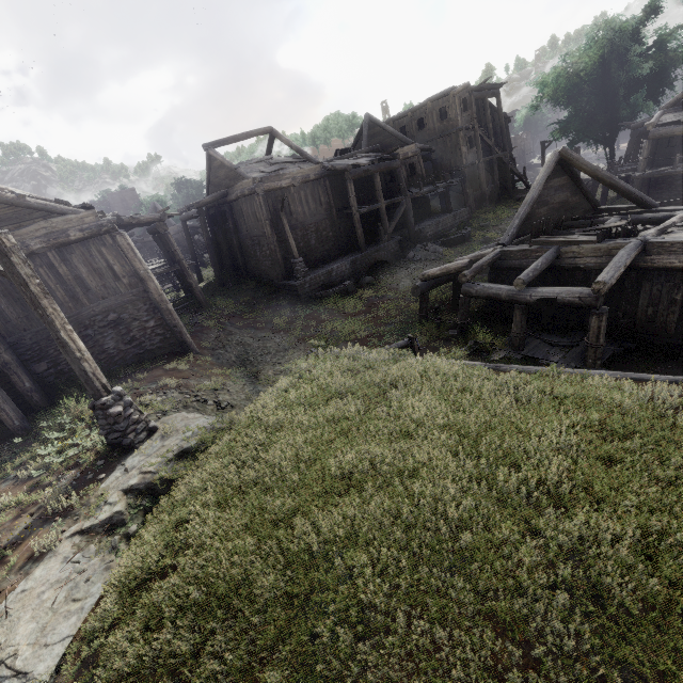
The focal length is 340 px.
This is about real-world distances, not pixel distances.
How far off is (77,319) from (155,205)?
33392 mm

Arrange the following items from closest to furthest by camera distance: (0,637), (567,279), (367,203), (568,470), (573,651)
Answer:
(573,651)
(568,470)
(0,637)
(567,279)
(367,203)

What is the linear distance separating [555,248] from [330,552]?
12561mm

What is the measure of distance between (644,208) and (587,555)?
1766cm

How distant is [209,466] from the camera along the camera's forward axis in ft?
18.3

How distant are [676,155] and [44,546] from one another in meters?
34.1

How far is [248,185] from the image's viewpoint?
66.7 feet

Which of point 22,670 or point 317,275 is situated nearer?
point 22,670

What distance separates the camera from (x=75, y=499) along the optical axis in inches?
252

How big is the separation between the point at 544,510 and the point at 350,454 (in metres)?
2.28

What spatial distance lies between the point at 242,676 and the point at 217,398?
8.60m

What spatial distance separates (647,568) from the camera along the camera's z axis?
2.90 metres

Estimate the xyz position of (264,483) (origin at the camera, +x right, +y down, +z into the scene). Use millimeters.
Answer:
(-1054, 1941, 4652)

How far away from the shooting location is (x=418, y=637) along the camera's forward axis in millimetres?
2900

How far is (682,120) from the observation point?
19.6 m

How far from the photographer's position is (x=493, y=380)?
5.33 m

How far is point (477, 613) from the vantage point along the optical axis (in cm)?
295

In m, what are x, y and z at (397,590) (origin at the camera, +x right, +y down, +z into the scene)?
(0.53, 2.34, 3.21)

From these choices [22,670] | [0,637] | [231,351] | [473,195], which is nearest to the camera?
[22,670]

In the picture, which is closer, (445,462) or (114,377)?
(445,462)

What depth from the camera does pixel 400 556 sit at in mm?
3449

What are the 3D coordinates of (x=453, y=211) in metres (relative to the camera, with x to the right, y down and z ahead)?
(8.95, -10.41, 27.42)

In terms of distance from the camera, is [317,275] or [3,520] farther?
[317,275]
